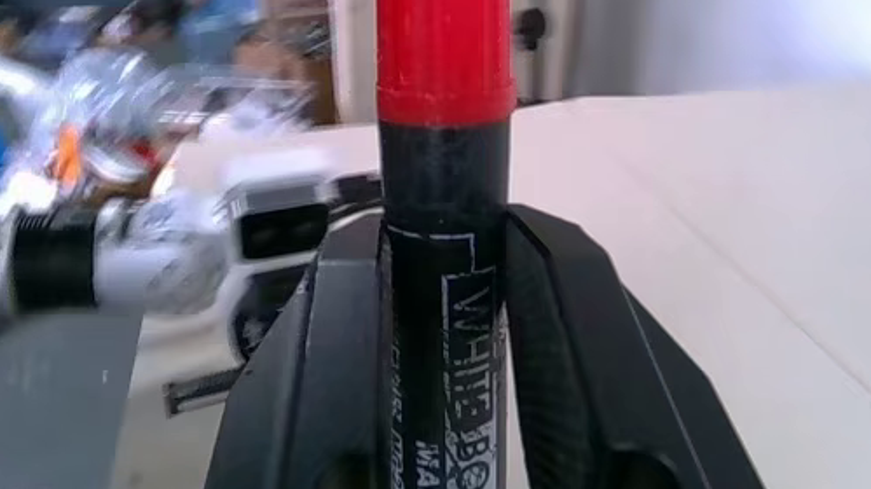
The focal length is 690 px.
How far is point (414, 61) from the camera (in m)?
0.084
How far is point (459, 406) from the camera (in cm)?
9.5
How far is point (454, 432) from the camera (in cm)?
9.6
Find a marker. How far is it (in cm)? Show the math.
Position in the image: (444, 86)
Edges: (384, 219), (503, 219)
Size in pixels = 503 − 384 = 119 px
Physical size ≈ 1.5 cm
Depth = focal length × physical size / size in pixels = 690 × 1.5 / 119 = 8.7 cm
